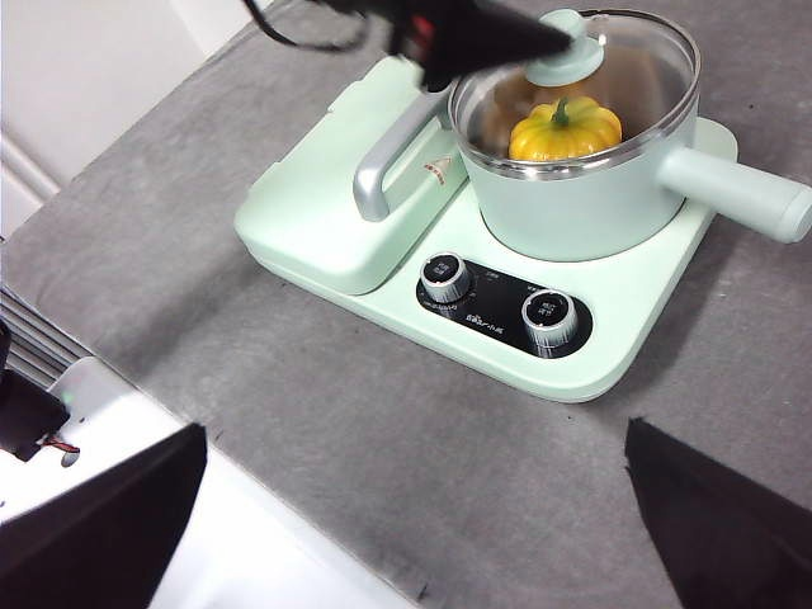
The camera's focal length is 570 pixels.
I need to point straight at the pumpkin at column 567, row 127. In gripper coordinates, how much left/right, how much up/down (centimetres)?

10.6 centimetres right, then 4.1 centimetres up

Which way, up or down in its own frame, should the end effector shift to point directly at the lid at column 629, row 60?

up

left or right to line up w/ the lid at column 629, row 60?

right

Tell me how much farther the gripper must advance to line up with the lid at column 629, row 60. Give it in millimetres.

322 millimetres

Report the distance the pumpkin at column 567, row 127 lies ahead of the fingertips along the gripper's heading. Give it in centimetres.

31.5 centimetres

